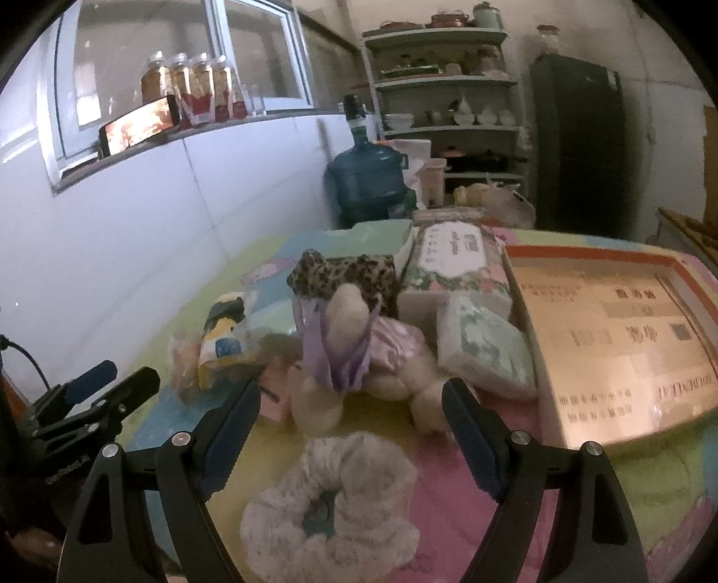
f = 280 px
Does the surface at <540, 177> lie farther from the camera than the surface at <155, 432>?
yes
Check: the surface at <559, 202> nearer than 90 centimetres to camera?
no
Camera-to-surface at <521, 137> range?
127.6 centimetres
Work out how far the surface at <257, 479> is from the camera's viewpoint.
15.3 centimetres
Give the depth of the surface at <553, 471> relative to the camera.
5.4 centimetres
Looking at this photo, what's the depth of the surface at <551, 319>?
20.3 centimetres
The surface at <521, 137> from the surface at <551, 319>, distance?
177.4 centimetres
